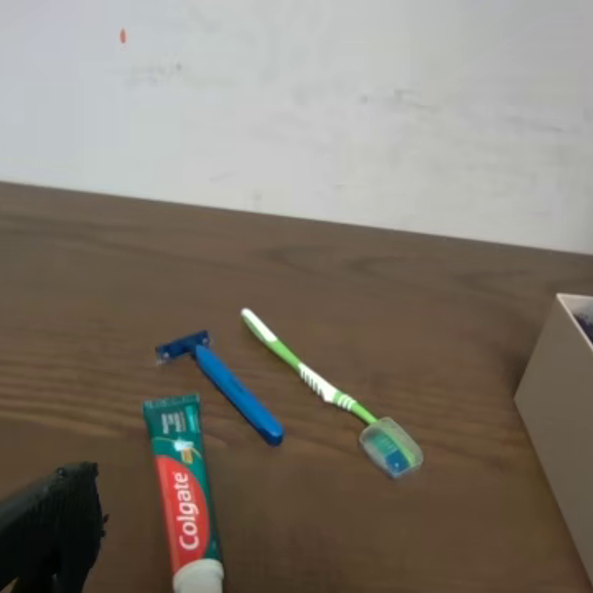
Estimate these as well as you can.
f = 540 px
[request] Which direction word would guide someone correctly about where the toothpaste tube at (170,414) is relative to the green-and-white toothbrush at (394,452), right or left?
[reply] Left.
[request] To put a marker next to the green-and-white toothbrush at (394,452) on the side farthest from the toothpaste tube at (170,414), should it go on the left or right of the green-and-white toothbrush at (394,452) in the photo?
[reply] Right.
